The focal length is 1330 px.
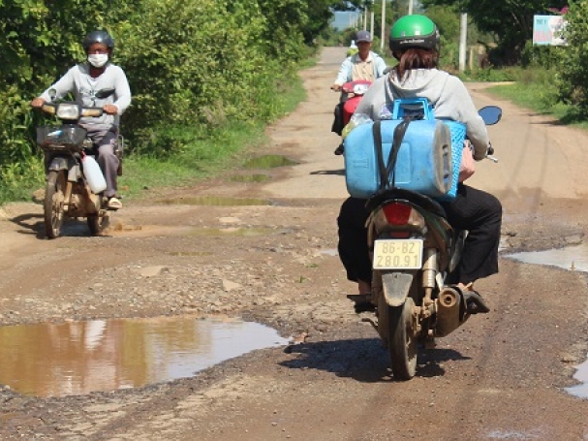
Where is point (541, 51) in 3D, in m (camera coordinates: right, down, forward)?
(8.81, -5.99, 46.74)

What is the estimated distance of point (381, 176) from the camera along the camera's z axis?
6250 millimetres

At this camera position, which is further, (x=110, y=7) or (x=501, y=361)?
(x=110, y=7)

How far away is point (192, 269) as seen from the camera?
30.4ft

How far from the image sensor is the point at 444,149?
6.27 meters

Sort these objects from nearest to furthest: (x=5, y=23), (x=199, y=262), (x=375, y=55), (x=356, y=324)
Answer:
(x=356, y=324), (x=199, y=262), (x=5, y=23), (x=375, y=55)

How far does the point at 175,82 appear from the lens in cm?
1665

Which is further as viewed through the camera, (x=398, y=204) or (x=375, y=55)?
(x=375, y=55)

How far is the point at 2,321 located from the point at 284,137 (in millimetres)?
14584

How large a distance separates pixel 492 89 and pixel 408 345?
3652 cm

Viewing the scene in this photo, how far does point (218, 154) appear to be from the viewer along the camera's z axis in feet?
59.4

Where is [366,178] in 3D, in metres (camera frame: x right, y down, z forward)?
(0.34, -0.20, 6.27)

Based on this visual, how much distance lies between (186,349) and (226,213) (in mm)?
5204

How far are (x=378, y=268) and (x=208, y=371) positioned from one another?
113cm

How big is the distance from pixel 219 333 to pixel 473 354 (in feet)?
5.06

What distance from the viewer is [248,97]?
904 inches

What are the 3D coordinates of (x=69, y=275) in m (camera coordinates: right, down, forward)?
(-1.53, 0.37, 9.14)

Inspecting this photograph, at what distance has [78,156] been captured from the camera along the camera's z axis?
11176 mm

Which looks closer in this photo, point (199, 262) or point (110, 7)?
point (199, 262)

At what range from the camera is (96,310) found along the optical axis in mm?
8313

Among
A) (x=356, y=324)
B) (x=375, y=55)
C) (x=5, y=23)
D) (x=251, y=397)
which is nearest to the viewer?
(x=251, y=397)

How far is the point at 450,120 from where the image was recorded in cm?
671

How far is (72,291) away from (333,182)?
681 cm
